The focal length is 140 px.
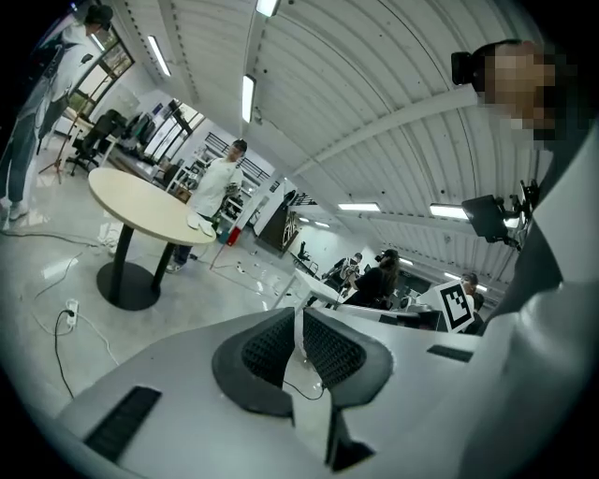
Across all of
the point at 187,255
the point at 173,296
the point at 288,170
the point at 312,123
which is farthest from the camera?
the point at 288,170

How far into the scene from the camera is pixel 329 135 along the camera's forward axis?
2.11m

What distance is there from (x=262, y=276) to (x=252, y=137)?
13.037 feet

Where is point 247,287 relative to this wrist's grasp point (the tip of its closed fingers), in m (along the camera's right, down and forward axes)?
(-0.885, 0.760, 2.061)

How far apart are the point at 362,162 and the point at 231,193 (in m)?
2.22

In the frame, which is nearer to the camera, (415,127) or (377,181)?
(415,127)

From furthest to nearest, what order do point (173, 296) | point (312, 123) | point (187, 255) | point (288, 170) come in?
point (288, 170) > point (312, 123) > point (187, 255) > point (173, 296)

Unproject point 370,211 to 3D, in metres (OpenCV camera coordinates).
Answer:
(1.854, -0.710, 3.556)

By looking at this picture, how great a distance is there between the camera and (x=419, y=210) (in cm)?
227.9

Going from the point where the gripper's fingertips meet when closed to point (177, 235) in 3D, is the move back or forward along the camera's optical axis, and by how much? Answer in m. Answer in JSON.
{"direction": "forward", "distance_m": 0.480}

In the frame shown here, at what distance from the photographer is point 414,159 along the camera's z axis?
59.36 inches

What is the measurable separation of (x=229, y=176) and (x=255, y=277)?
1.99 m

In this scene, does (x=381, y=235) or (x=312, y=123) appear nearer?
(x=312, y=123)

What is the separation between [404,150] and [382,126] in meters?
0.49

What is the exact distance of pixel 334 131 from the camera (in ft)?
6.47

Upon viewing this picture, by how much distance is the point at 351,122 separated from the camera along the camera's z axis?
1622 millimetres

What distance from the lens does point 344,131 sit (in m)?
1.86

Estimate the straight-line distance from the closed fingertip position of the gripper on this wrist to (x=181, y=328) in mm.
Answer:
1326

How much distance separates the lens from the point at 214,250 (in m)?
2.63

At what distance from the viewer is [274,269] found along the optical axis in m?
4.22

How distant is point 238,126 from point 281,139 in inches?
65.35

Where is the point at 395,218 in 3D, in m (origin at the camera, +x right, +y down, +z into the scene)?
(2.173, -0.457, 2.903)

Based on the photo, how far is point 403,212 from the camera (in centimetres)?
270.6

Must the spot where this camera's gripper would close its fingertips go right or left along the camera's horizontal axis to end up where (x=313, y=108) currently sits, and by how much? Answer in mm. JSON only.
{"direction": "right", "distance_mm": 177}

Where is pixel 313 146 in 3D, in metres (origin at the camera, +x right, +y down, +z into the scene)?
(0.250, -1.928, 2.660)

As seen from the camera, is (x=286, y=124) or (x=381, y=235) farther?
(x=381, y=235)

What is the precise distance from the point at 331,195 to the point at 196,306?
4.28 m
